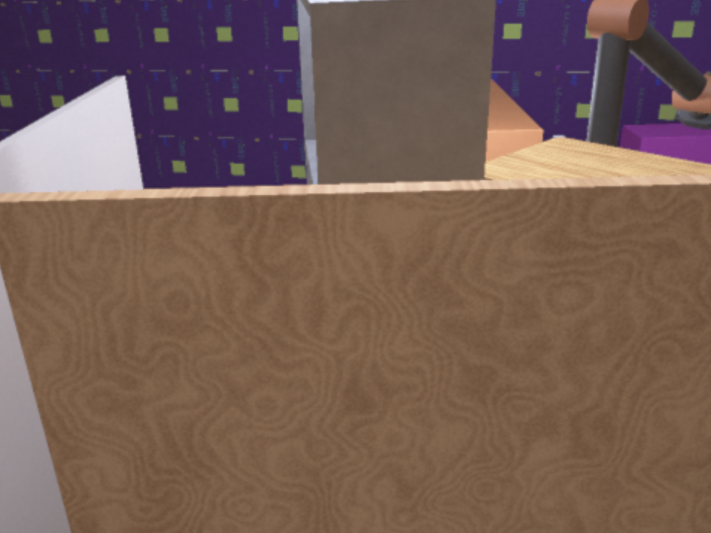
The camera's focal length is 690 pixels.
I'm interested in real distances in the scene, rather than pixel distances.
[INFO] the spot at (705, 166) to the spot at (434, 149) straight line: 44.7 centimetres.
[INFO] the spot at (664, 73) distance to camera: 135.1 centimetres.
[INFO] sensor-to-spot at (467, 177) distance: 88.1 centimetres.
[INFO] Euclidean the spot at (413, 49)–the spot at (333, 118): 12.1 centimetres.
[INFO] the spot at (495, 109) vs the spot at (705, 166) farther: The spot at (495, 109).
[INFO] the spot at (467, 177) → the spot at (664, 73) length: 69.3 centimetres.
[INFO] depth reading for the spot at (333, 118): 83.0 centimetres.
